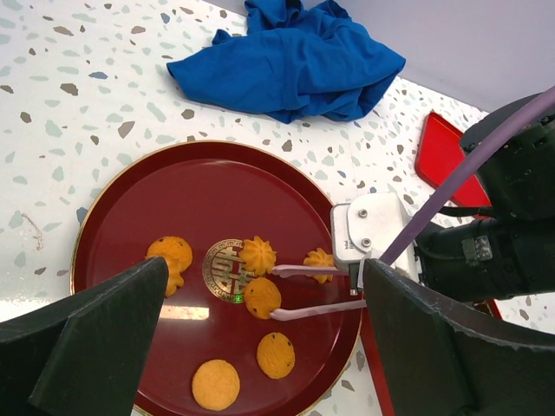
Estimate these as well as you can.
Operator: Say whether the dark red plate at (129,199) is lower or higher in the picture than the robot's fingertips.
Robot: Higher.
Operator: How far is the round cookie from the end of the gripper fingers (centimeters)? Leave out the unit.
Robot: 21.9
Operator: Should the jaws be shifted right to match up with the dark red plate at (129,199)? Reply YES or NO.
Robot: NO.
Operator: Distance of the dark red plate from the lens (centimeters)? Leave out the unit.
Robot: 34.7
